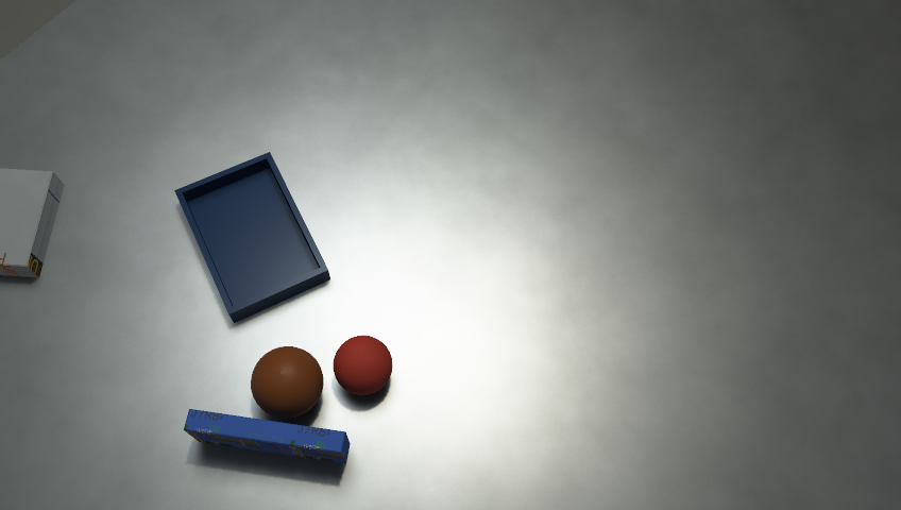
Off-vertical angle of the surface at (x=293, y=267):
90°
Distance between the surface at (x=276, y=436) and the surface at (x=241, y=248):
0.154 meters
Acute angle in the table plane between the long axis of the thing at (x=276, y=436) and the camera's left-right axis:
8°
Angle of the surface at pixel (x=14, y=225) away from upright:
90°
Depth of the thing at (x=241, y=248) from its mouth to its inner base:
0.014 meters
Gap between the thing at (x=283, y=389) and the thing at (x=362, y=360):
0.007 meters
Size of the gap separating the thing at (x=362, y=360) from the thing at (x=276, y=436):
0.030 meters
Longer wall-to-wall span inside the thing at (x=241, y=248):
0.098 meters
